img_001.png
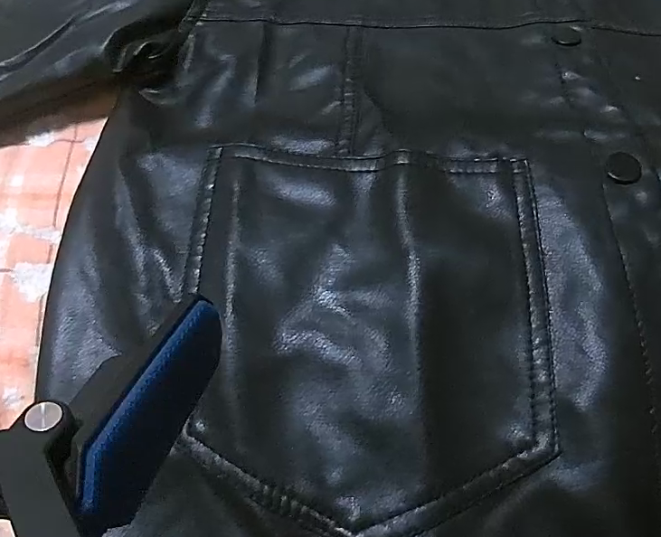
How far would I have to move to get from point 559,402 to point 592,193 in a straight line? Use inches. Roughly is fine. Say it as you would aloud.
Three inches
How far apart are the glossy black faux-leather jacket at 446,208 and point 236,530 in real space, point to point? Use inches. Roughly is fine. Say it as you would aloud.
Five inches
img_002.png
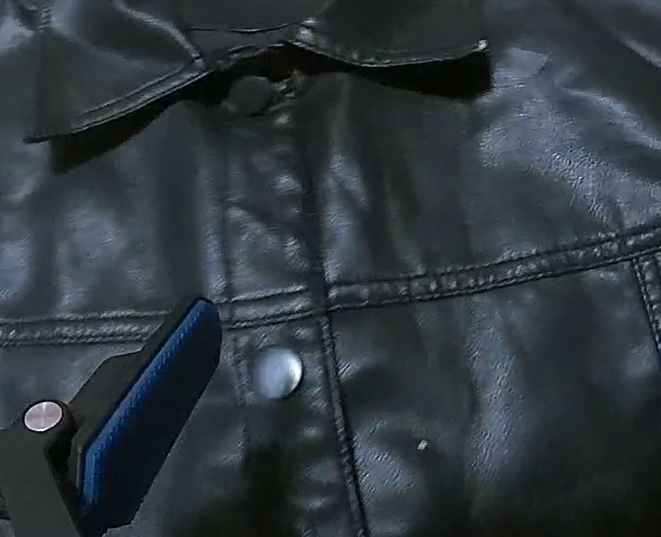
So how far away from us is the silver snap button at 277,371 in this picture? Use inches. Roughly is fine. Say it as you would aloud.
Six inches
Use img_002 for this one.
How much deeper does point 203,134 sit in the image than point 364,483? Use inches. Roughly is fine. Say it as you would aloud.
Two inches
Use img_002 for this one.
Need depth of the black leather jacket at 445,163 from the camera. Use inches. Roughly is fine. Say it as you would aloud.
Seven inches
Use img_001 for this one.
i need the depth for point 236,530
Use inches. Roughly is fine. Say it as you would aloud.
Six inches
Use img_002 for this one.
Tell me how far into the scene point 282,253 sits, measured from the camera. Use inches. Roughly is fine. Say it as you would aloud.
Seven inches
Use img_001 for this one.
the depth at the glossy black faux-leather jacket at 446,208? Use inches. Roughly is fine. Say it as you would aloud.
Eight inches
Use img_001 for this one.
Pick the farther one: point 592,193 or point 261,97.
Point 261,97
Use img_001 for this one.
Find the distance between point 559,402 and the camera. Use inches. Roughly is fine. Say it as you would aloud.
Six inches
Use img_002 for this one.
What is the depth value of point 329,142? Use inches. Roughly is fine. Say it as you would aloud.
Seven inches
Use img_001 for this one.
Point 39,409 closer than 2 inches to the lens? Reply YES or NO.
NO
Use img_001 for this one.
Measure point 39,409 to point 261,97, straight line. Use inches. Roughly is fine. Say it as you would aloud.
Seven inches
